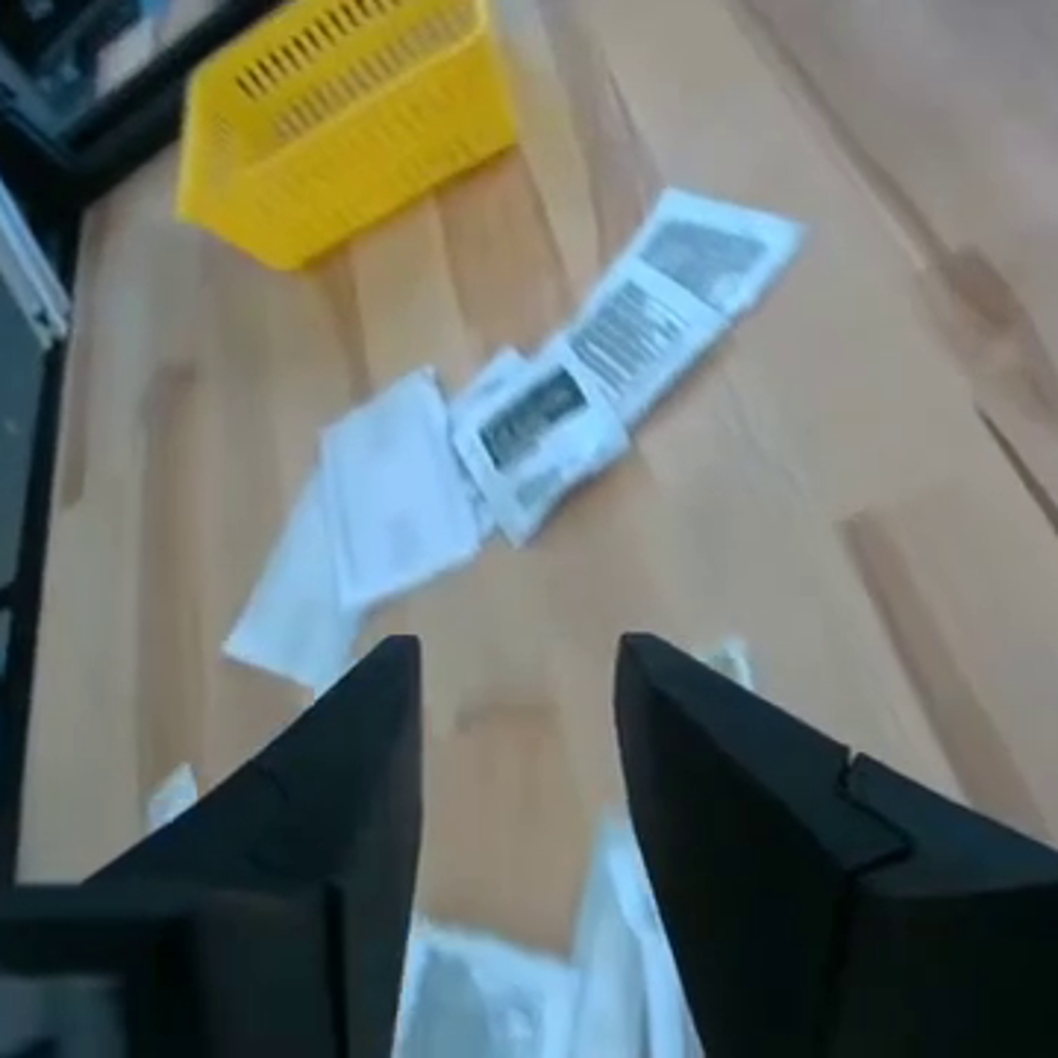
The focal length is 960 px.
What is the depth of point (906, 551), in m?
0.238
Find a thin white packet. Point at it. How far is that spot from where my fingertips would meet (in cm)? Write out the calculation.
Where the fingertips would meet: pixel (544, 690), depth ≈ 10.9 cm
Thin white packet: pixel (536, 436), depth ≈ 31.1 cm
Ahead = object depth - fingertip depth = 31.1 - 10.9 = 20.2 cm
Right of the fingertips ≈ 1.7 cm
Down from the fingertips ≈ -4.8 cm
Straight-line distance = √(ahead² + right² + down²) = √(20.2² + 1.7² + (-4.8)²) = 20.8 cm
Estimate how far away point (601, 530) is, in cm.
28.9
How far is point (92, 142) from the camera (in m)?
0.589
